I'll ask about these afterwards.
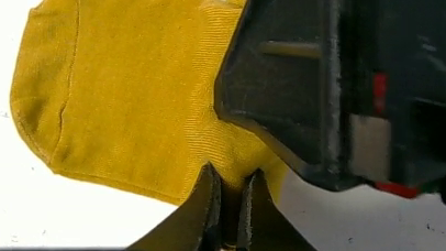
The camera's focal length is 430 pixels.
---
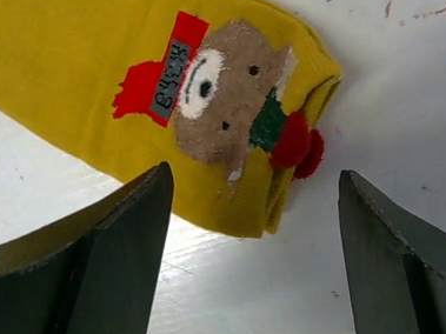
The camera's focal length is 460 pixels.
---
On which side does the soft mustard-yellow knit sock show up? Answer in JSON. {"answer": "left"}
